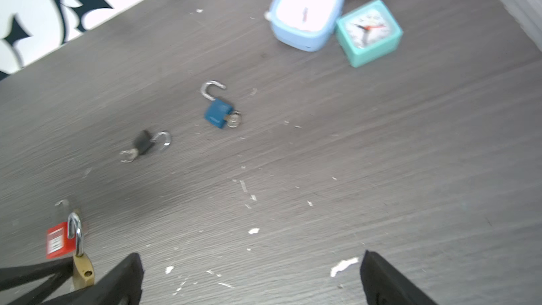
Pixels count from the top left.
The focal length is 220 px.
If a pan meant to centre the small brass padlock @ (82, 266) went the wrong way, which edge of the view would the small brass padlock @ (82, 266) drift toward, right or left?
left
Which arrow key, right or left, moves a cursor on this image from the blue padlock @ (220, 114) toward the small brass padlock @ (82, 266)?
left
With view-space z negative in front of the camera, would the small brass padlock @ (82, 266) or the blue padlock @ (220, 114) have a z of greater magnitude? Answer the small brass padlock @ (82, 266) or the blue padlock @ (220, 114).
the blue padlock
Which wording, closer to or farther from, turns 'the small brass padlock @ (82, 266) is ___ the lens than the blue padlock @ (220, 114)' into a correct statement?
closer to
